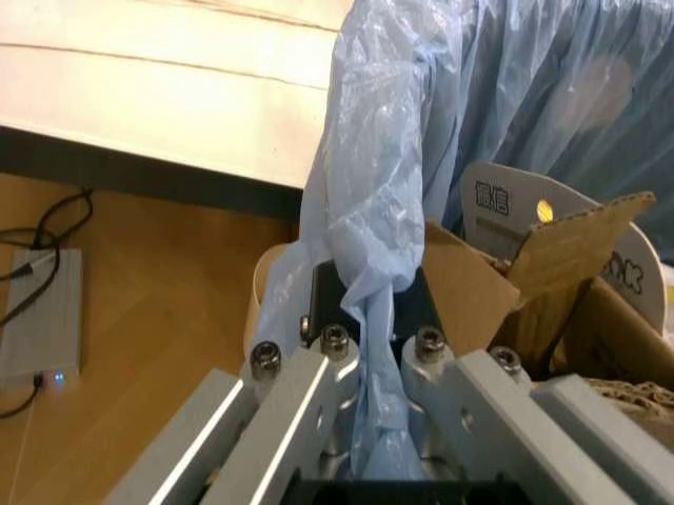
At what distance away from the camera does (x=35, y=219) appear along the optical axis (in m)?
0.943

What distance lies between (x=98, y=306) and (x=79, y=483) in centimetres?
33.1

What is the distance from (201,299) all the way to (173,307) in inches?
3.23

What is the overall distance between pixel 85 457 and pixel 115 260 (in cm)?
41.0

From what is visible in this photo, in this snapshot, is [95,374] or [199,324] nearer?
[95,374]

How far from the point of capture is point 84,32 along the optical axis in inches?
17.78

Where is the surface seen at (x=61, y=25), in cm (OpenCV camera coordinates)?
(-35.8, -22.5, 44.3)

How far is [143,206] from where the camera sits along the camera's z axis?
43.40 inches

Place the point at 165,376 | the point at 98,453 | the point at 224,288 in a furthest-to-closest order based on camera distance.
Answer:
the point at 224,288 → the point at 165,376 → the point at 98,453

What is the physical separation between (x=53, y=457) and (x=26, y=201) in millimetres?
566

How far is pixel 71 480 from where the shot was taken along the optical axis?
719mm

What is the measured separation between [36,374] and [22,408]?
59 millimetres

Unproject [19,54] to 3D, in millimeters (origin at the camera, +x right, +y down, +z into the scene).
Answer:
(-371, -177, 399)

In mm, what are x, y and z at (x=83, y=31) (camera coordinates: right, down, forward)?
(-334, -224, 451)

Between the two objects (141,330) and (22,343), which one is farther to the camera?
(141,330)

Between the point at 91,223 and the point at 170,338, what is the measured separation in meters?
0.368

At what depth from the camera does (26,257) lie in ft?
2.800

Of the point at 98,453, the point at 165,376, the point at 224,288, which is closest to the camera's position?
the point at 98,453

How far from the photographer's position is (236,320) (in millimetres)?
1045

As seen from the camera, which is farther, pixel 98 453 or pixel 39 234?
pixel 39 234

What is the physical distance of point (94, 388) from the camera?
812 millimetres

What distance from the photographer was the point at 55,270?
2.826 ft

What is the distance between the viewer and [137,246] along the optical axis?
1.030 metres
